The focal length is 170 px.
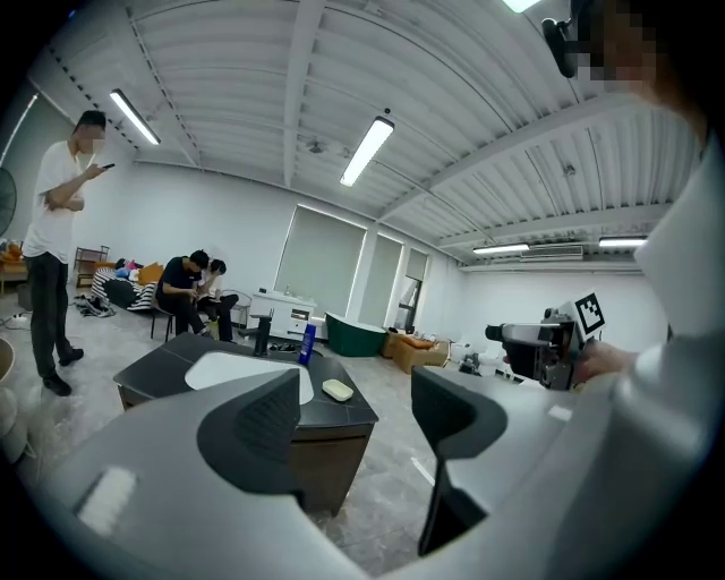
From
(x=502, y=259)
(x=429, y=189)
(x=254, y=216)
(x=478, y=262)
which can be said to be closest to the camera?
(x=429, y=189)

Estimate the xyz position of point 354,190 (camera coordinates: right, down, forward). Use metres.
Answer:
(-0.136, -1.836, 2.963)

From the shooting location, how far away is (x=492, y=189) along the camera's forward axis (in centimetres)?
190.7

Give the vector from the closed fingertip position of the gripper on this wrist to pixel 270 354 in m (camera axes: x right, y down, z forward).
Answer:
(-0.453, 0.270, 0.638)

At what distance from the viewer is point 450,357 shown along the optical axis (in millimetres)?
4058

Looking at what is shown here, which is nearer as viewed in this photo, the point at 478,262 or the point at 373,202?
the point at 373,202

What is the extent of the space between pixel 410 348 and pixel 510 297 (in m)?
3.260

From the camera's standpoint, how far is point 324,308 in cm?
353.2

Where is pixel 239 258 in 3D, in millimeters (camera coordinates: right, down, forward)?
(-2269, -547, 2777)

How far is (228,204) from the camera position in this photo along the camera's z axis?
2.586 meters

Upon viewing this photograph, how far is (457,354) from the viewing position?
156.36 inches

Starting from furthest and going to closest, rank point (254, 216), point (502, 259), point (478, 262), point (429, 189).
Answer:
1. point (478, 262)
2. point (502, 259)
3. point (254, 216)
4. point (429, 189)

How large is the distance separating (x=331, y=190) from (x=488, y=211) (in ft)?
9.611

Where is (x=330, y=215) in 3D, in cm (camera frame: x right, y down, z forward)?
(-66.1, -154.6, 345.2)

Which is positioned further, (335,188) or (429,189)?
(335,188)

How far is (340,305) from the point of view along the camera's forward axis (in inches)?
144.56

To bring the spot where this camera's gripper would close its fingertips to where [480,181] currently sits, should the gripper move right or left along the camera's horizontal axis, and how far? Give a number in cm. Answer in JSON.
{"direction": "right", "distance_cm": 165.2}

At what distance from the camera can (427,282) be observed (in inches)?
173.70

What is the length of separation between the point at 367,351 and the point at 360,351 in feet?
0.526

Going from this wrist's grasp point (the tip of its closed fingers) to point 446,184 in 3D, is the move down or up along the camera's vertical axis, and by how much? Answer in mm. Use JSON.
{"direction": "up", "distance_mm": 1427}

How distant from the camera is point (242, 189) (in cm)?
267.2

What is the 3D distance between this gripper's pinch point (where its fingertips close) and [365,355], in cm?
329.6

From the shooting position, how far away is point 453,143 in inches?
56.33

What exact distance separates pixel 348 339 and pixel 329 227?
2.309 metres

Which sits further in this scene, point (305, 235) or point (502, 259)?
point (502, 259)

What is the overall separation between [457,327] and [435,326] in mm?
883

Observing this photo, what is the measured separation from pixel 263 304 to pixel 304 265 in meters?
1.171
